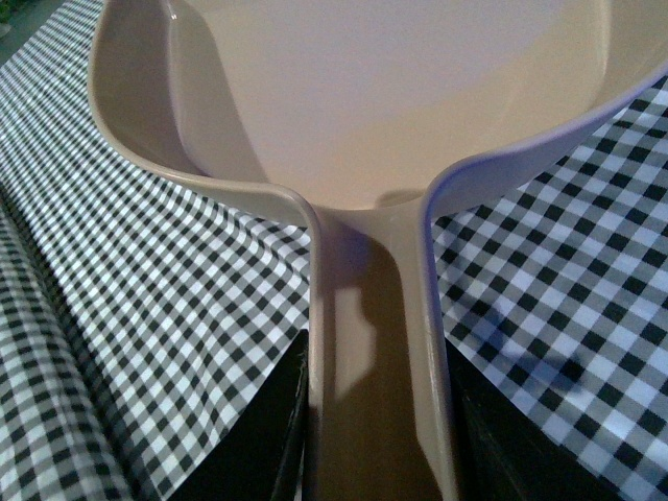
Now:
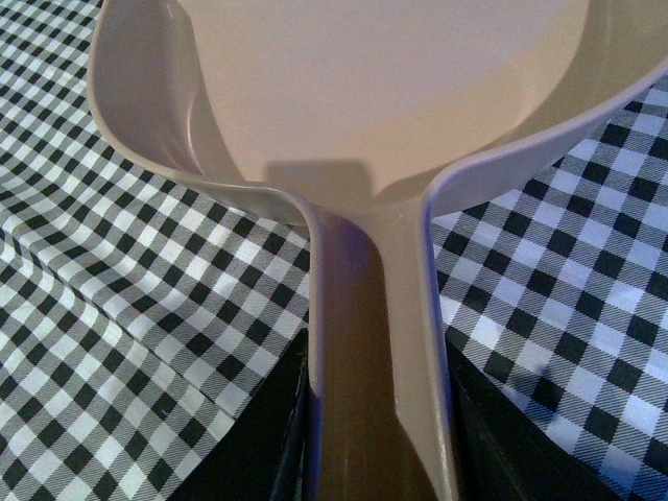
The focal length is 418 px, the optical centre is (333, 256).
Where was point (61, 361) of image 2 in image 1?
[248, 284]
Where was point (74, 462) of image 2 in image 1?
[255, 340]
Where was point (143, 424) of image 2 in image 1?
[297, 321]
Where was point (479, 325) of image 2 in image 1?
[518, 275]
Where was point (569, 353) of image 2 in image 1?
[578, 295]
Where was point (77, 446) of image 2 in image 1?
[257, 331]
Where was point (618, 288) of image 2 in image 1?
[621, 256]
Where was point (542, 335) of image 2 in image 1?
[560, 283]
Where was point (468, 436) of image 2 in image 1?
on the gripper
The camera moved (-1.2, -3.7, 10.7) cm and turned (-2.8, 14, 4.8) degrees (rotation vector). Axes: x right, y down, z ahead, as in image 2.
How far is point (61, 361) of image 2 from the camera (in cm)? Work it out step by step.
Same point in image 1: (248, 284)
Lens distortion: small
With the camera's turn undone = (248, 284) rotated by (2.8, -14, -4.8) degrees = (136, 277)
Disparity in y = 277 − 361 = -84 px
Pixels from centre = 277 − 256 = 21 px
Depth = (focal length × move down − pixels from centre × move ahead) / disparity = (418 × (-3.7) − 21 × 10.7) / (-84) = (-1546.6 − 224.7) / (-84) = -1771.3 / (-84) = 21.1 cm
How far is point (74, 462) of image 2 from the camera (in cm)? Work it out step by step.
Same point in image 1: (255, 340)
Lens distortion: small
With the camera's turn undone = (255, 340) rotated by (2.8, -14, -4.8) degrees = (151, 336)
Disparity in y = 336 − 462 = -126 px
Pixels from centre = 336 − 256 = 80 px
Depth = (focal length × move down − pixels from centre × move ahead) / disparity = (418 × (-3.7) − 80 × 10.7) / (-126) = (-1546.6 − 856) / (-126) = -2402.6 / (-126) = 19.1 cm
